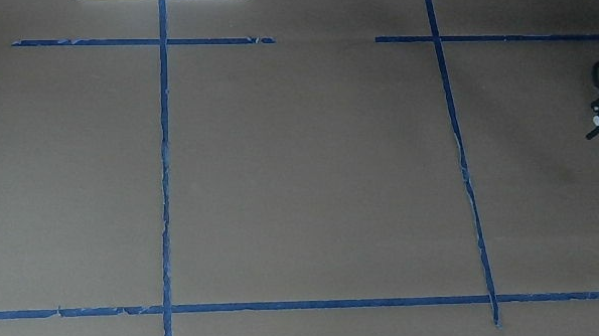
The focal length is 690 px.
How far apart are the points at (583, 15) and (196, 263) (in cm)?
71.6
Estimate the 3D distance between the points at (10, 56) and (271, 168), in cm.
39.9
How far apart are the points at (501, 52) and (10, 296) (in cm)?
76.6
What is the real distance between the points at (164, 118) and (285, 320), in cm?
32.1
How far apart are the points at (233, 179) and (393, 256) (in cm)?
22.7
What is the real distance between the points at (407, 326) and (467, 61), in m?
0.419
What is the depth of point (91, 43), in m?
0.988
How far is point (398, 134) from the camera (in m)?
0.953
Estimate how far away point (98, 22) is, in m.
1.003
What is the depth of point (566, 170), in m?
0.933
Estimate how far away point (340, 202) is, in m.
0.903
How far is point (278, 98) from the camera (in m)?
0.966
